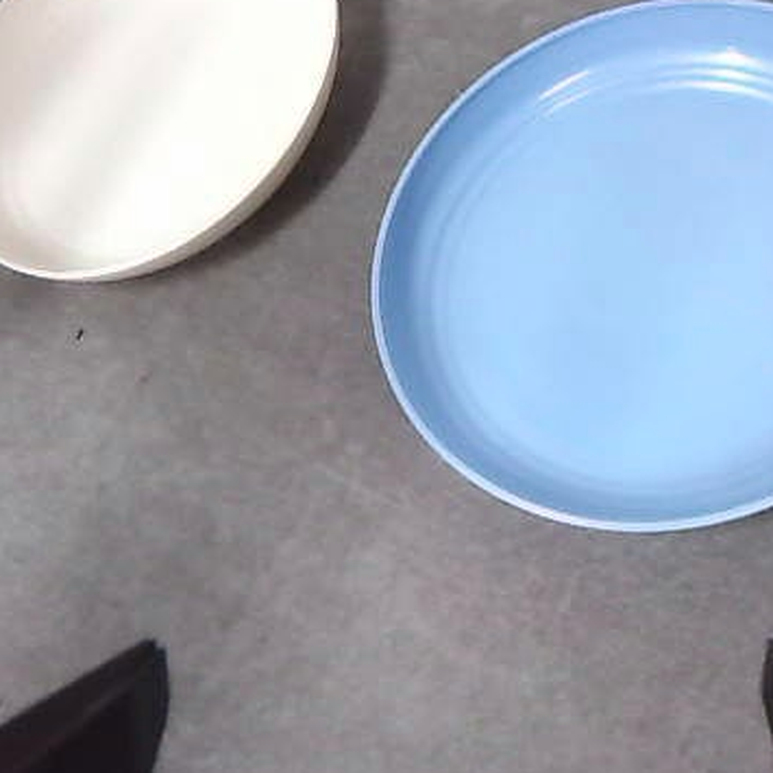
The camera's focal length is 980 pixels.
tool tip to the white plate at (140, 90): 41.3 centimeters
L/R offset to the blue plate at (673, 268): 7.4 centimeters to the right
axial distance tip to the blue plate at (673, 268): 24.3 centimeters
